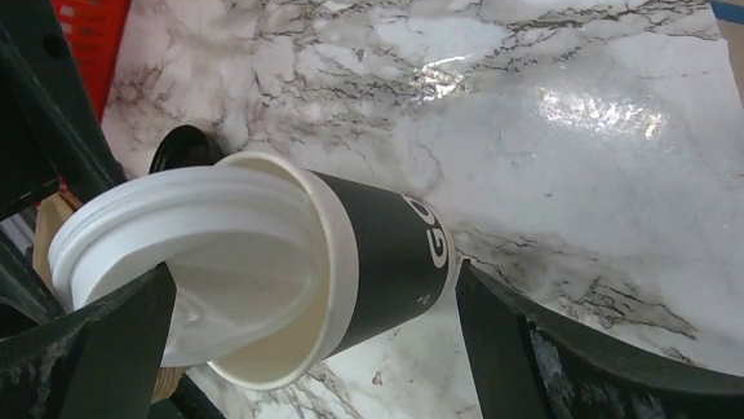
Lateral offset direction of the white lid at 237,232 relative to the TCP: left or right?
left
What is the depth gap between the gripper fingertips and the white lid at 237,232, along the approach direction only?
approximately 0.7 centimetres
